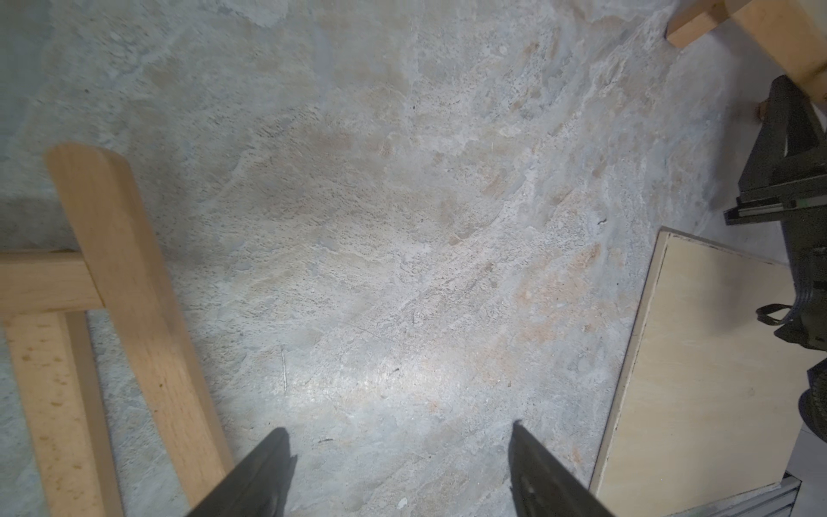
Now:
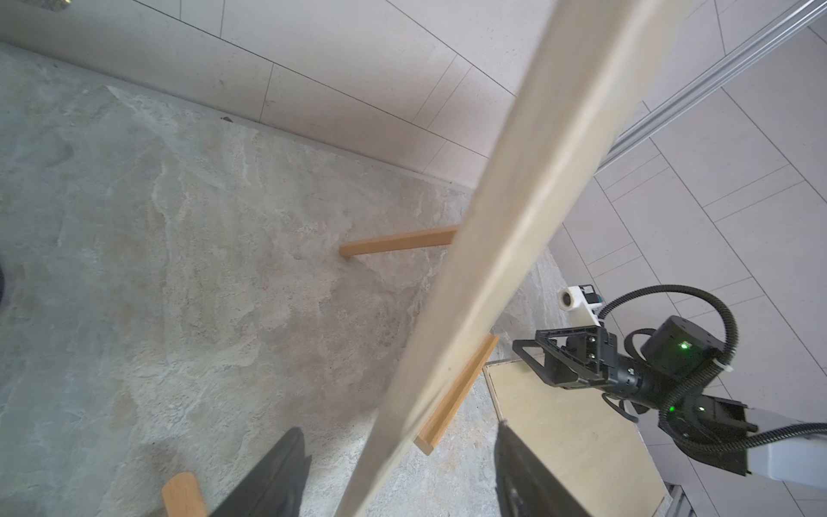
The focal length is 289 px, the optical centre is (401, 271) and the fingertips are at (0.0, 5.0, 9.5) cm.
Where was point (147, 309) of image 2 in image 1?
out of view
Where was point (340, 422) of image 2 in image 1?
[403, 206]
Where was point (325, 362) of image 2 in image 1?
[408, 93]
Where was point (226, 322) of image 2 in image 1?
out of view
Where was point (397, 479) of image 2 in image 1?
[460, 318]
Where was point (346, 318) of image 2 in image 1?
[471, 22]
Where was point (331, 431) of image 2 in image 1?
[385, 211]
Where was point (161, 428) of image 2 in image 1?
[98, 71]
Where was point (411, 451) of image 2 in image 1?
[494, 294]
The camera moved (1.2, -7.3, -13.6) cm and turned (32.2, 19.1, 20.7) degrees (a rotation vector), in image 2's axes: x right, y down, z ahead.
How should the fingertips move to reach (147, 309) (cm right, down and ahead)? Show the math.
In image 1: out of view, so can't triangulate
Depth ≈ 24.2 cm
Right of the camera ≈ -21.2 cm
Down from the camera ≈ 2.9 cm
From the fingertips = (right, down, depth) - fingertips = (-21.2, 2.9, 24.2) - (0.0, 5.0, 9.5) = (-21.2, -2.1, 14.7) cm
Would the fingertips close on that exact spot? no
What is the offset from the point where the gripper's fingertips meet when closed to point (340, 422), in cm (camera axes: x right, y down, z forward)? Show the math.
In image 1: (403, 206)
Lens distortion: small
Corrected for the turn = (403, 206) rotated by (-32.2, -19.1, -20.7) degrees = (307, 396)
Shift in x = 307 - 340 = -33 px
Pixels from centre = 307 - 401 = -94 px
Depth = (focal length × move right - pixels from centre × move ahead) / shift = (289 × 1.2 - (-94) × (-13.6)) / (-33) = (346.8 - 1278.4) / (-33) = -931.6 / (-33) = 28.2 cm
Right of the camera ≈ -6.0 cm
Down from the camera ≈ 13.9 cm
From the fingertips = (right, down, depth) - fingertips = (-6.0, 13.9, 28.2) - (0.0, 5.0, 9.5) = (-6.0, 8.9, 18.7) cm
Would the fingertips close on that exact spot? no
